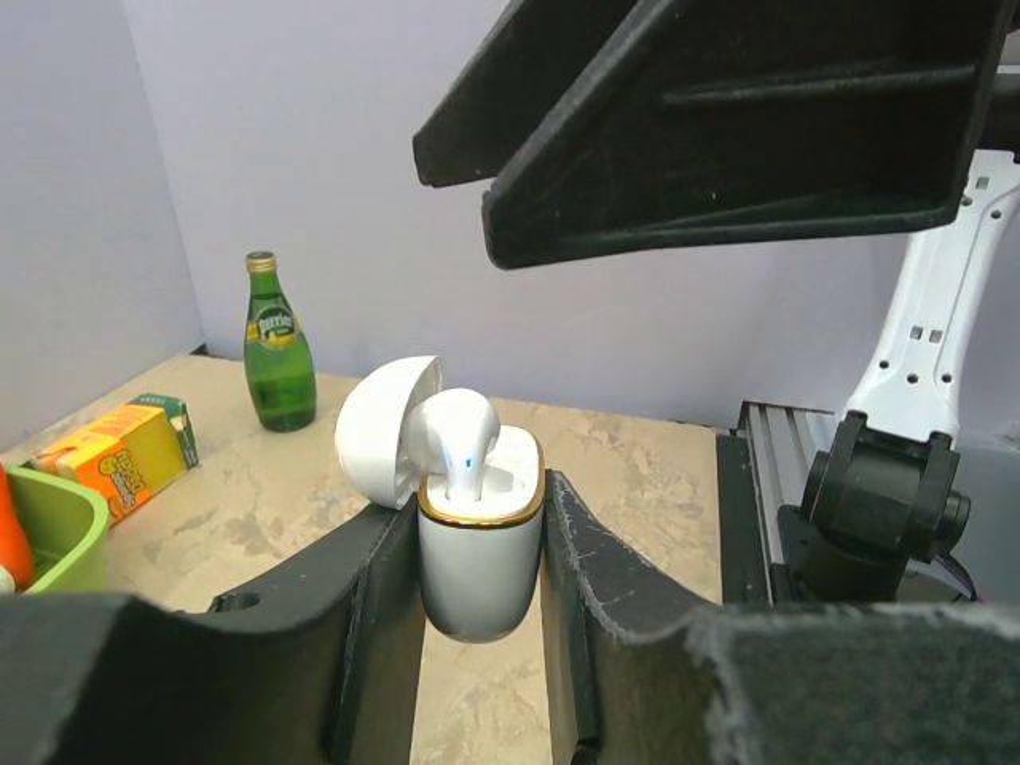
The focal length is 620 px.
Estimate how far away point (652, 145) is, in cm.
10.1
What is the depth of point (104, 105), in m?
0.677
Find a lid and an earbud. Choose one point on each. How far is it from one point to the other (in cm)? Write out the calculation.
Lid: pixel (376, 466), depth ≈ 10.2 cm
Earbud: pixel (451, 429), depth ≈ 10.9 cm
Difference in the image plane ≈ 1.3 cm
Depth difference = 10.9 - 10.2 = 0.7 cm
Straight-line distance = √(difference in the image plane² + depth difference²) = √(1.3² + 0.7²) = 1.5 cm
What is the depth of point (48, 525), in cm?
46.3
